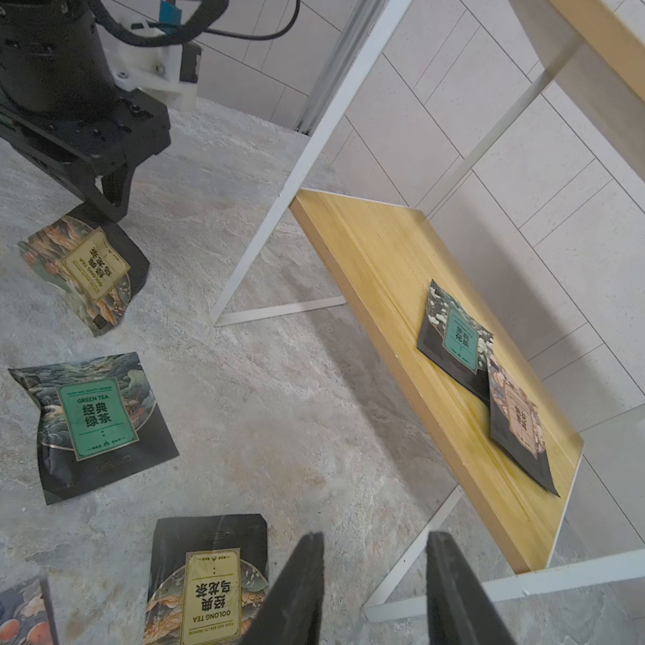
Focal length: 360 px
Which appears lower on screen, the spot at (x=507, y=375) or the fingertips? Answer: the fingertips
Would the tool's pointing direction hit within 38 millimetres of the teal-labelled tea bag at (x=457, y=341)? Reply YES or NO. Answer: NO
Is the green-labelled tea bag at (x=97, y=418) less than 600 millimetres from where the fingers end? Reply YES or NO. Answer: YES
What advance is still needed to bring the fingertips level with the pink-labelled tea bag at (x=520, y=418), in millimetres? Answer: 167
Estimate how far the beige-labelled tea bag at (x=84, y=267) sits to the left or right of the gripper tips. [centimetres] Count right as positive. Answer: -21.8
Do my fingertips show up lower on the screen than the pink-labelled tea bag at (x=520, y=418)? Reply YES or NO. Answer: YES
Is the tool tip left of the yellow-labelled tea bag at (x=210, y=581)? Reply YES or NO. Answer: NO
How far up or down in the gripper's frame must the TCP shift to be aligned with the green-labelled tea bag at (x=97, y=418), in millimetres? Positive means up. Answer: -72
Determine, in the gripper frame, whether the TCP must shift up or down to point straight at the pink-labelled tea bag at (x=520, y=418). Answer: down
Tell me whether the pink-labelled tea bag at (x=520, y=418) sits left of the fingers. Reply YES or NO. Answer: NO
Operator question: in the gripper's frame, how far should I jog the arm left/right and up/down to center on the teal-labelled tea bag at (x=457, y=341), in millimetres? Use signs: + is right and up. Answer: 65, -43
